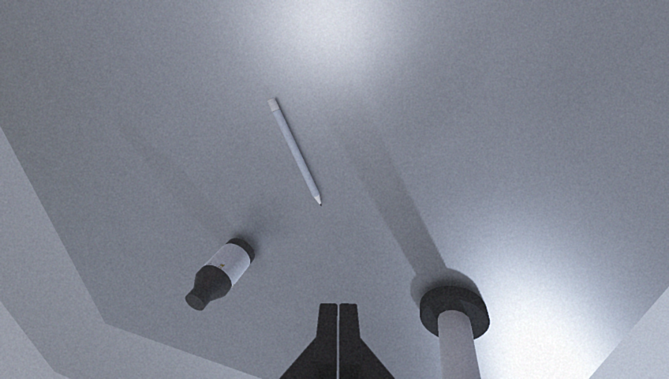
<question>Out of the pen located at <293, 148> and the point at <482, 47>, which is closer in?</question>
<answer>The point at <482, 47></answer>
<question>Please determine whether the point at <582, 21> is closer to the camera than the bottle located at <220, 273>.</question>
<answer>Yes</answer>
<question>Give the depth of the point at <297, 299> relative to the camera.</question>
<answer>47.8 cm</answer>
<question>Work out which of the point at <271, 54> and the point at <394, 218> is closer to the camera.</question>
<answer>The point at <271, 54></answer>
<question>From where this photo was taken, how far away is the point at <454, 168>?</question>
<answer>30.3 cm</answer>
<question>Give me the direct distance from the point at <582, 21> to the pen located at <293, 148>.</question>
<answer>29.0 cm</answer>
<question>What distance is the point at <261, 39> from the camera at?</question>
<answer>29.8 cm</answer>
